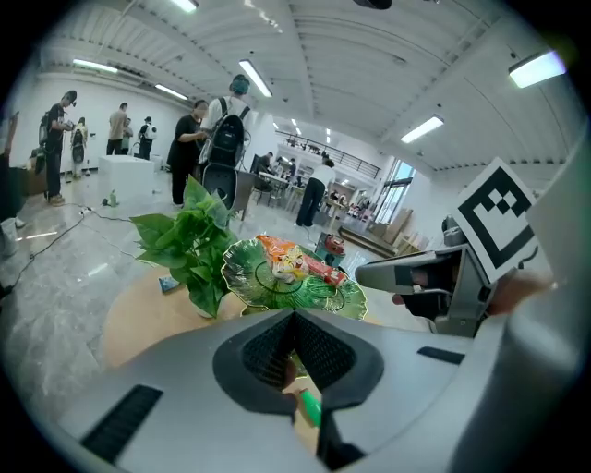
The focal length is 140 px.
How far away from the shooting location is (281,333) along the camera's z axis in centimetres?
8.3

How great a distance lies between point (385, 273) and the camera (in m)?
0.125

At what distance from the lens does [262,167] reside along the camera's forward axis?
4037 mm

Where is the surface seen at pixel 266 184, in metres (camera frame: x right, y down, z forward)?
(-0.665, -1.326, 3.276)

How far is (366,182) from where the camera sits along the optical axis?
512.0cm

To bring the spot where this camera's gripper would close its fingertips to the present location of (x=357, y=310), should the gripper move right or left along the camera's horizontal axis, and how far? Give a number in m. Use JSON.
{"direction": "right", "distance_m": 0.139}

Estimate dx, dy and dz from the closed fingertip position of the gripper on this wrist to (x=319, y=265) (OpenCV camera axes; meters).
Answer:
(0.031, -0.011, 0.101)

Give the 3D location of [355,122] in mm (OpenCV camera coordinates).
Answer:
(1547, -2913, 2749)

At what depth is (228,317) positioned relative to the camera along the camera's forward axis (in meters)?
0.331

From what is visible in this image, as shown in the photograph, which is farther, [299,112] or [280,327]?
[299,112]

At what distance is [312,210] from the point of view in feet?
9.729

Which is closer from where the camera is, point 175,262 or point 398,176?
point 175,262

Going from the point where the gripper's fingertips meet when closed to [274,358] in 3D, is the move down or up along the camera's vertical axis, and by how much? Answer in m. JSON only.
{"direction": "down", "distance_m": 0.026}

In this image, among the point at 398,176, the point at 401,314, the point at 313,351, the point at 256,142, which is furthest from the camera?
the point at 398,176

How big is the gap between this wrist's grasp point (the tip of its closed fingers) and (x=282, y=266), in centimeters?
6.6

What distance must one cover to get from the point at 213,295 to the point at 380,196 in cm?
642.6

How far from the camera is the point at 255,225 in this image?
2183 mm

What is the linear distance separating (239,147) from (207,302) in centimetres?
134.7

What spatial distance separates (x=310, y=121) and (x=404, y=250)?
3.961m

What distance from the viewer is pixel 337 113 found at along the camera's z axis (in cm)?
265.7

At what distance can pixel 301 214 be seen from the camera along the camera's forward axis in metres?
2.936

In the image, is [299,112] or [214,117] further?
[299,112]

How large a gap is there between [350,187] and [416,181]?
2.486 metres

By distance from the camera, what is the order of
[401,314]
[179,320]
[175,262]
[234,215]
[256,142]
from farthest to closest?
[256,142], [234,215], [401,314], [179,320], [175,262]

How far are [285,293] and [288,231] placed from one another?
2.319 m

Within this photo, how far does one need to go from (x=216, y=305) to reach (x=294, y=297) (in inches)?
7.04

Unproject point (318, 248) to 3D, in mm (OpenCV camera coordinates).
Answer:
(280, 124, 1568)
